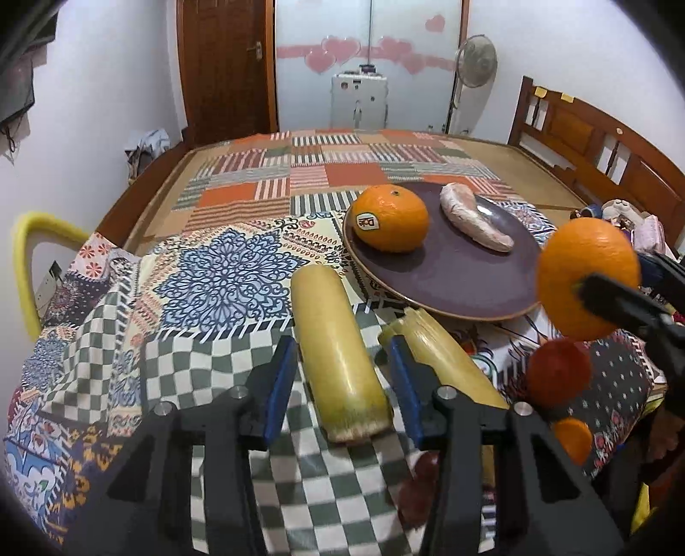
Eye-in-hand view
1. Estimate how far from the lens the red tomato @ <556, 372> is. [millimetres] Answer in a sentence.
The distance from the camera to the red tomato @ <556, 372> is 106 millimetres.
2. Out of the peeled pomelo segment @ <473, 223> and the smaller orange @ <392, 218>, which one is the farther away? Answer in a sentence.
Between the peeled pomelo segment @ <473, 223> and the smaller orange @ <392, 218>, the greater distance from the camera belongs to the peeled pomelo segment.
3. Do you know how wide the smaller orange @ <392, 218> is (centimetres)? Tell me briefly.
The smaller orange @ <392, 218> has a width of 6.3 centimetres.
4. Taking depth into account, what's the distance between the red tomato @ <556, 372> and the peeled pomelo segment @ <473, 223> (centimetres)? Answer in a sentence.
The straight-line distance between the red tomato @ <556, 372> and the peeled pomelo segment @ <473, 223> is 15.5 centimetres.
